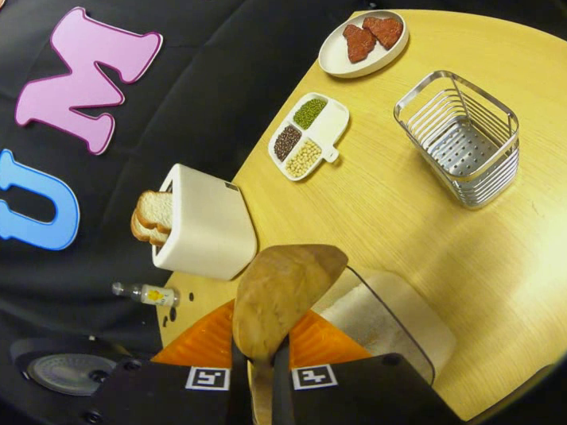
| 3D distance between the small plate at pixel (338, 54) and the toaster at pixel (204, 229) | 46.5 cm |
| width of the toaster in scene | 16.5 cm |
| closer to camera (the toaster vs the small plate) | the toaster |
